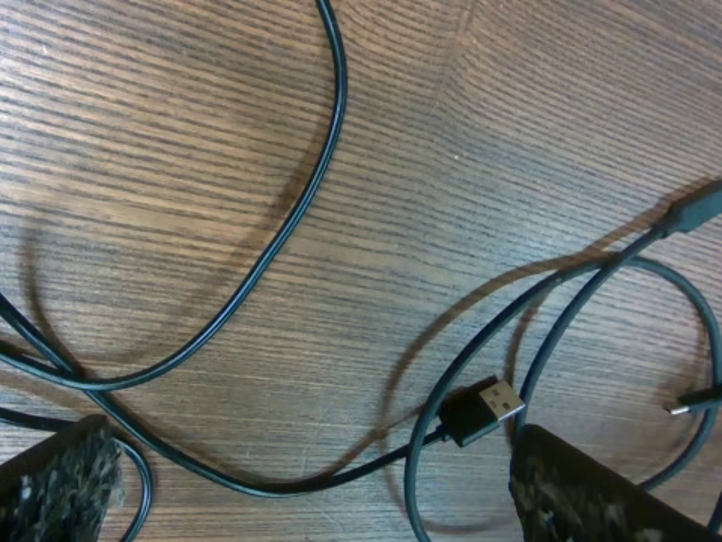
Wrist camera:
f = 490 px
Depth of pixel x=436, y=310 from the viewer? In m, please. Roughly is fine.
Roughly 0.17 meters

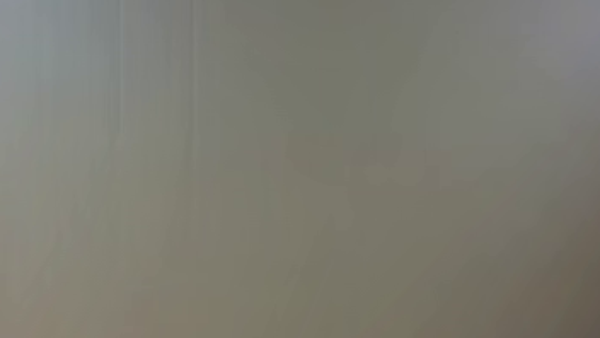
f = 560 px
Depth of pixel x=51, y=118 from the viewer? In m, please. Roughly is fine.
Roughly 0.66 meters

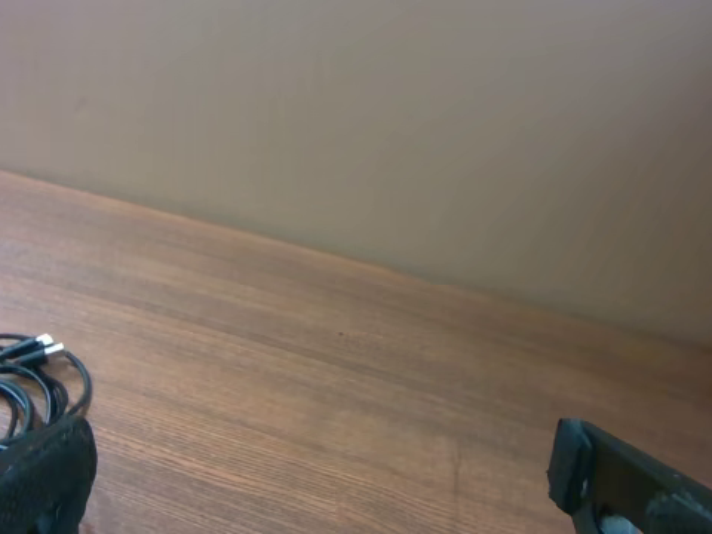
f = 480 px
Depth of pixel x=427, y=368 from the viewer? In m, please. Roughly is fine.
Roughly 0.46 meters

